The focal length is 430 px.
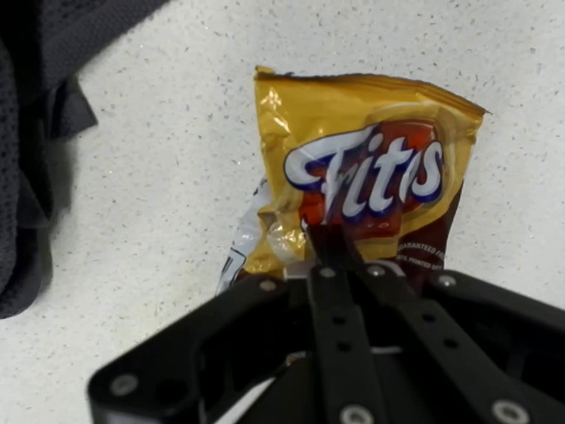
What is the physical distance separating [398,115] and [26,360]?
11.44 inches

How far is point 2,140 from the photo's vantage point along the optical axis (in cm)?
17.9

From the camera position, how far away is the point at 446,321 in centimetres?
10.1

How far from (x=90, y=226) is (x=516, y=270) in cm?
31.3

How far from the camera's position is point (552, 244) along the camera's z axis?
1.127ft

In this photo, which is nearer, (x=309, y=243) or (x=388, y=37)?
(x=309, y=243)

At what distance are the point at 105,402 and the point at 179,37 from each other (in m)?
0.198

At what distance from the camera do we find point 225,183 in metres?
0.267

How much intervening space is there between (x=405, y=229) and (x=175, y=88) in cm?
14.7

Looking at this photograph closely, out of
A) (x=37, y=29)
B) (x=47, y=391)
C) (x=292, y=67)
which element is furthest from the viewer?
(x=47, y=391)

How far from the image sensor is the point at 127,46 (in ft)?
0.734

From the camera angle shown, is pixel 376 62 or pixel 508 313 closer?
pixel 508 313

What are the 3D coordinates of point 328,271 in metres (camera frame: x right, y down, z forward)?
(0.014, 0.018, 0.130)

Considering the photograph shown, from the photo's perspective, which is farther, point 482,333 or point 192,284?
point 192,284

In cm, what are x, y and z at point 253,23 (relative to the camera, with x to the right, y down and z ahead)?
(-1.6, -10.2, 23.3)

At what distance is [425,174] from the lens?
0.168m

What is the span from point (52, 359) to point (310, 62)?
26.3 centimetres

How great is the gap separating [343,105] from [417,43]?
0.136 metres

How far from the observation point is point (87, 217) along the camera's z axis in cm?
25.7

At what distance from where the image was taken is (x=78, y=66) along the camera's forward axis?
0.218 metres

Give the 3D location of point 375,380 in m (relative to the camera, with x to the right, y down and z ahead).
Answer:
(0.017, 0.031, 0.080)

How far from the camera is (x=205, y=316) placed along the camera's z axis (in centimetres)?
10.6

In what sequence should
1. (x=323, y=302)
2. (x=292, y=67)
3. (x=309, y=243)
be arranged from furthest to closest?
(x=292, y=67)
(x=309, y=243)
(x=323, y=302)
